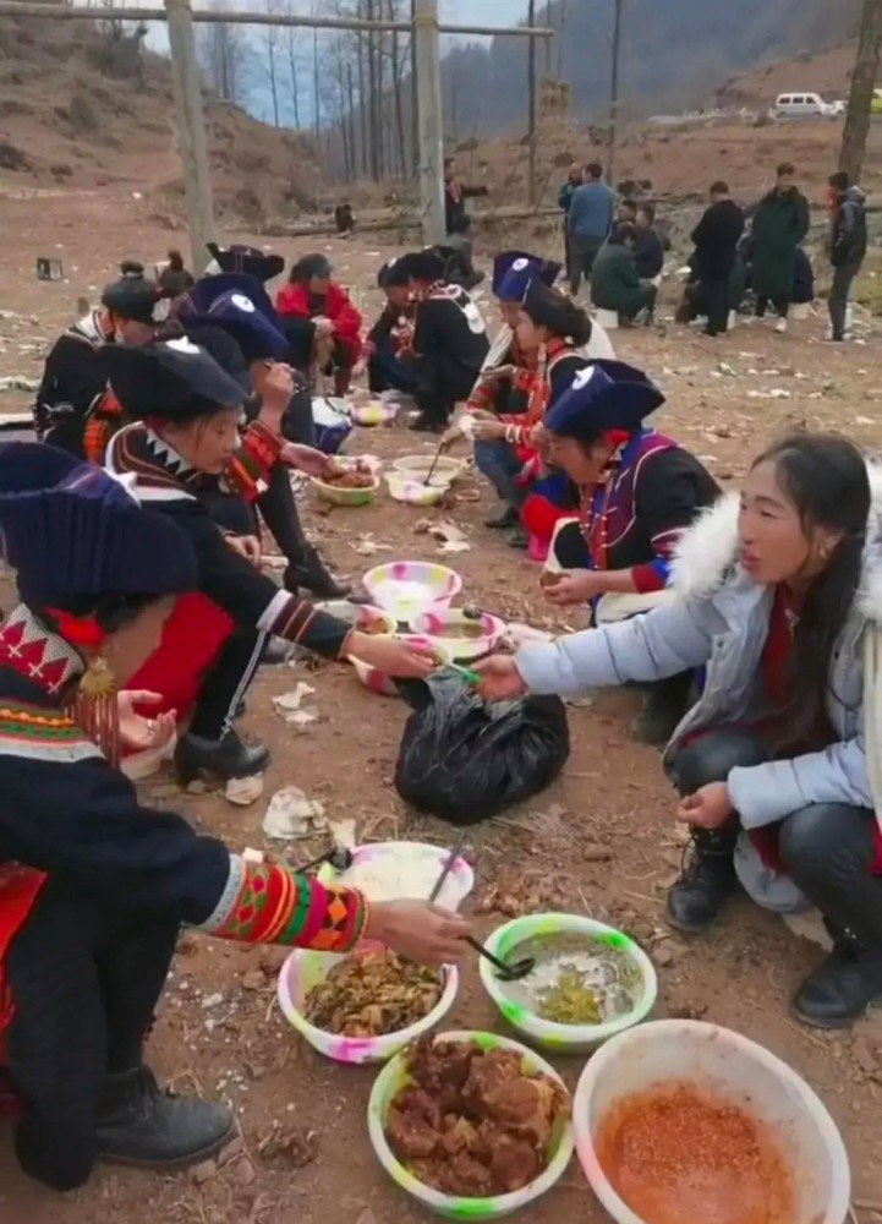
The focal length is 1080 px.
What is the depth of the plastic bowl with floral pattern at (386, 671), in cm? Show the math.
Edge pixels: (348, 657), (439, 663)
Real span parallel to the image plane ≈ 33.2 cm
Span in pixels = √((439 - 348)² + (663 - 657)²) = 91 px
Depth = focal length × real span / span in pixels = 1080 × 33.2 / 91 = 394.0 cm
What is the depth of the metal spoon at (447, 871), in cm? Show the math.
Edge pixels: (465, 832), (428, 903)
Real span parallel to the image plane ≈ 19.6 cm
Span in pixels = √((465 - 428)² + (903 - 832)²) = 80 px
Depth = focal length × real span / span in pixels = 1080 × 19.6 / 80 = 264.6 cm
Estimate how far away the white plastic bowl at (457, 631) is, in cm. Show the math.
Edge pixels: (411, 623), (497, 642)
Real span parallel to the image plane ≈ 33.7 cm
Span in pixels = √((497 - 411)² + (642 - 623)²) = 88 px
Depth = focal length × real span / span in pixels = 1080 × 33.7 / 88 = 413.6 cm
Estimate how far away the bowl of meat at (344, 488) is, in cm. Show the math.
Edge pixels: (313, 491), (380, 485)
Real span parallel to the image plane ≈ 35.5 cm
Span in pixels = √((380 - 313)² + (491 - 485)²) = 67 px
Depth = focal length × real span / span in pixels = 1080 × 35.5 / 67 = 572.2 cm
